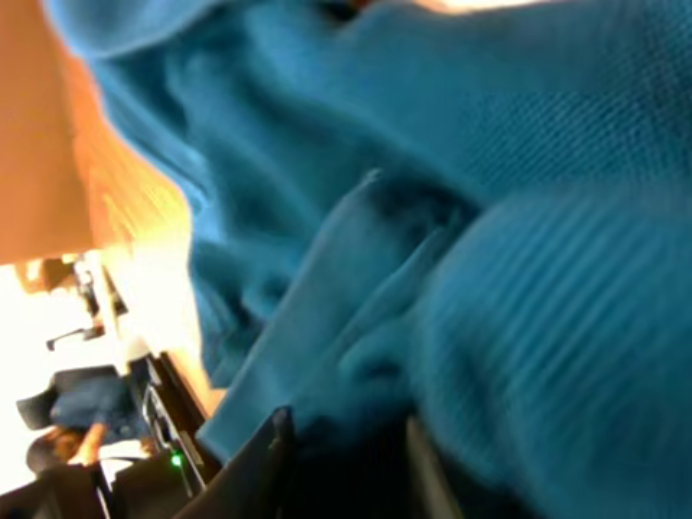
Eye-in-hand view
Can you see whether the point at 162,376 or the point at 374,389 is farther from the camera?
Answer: The point at 162,376 is the more distant one.
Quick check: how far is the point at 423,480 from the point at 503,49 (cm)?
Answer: My estimate is 7.8 cm.
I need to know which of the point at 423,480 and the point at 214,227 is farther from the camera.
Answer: The farther one is the point at 214,227.
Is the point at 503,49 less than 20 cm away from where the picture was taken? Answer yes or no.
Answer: yes
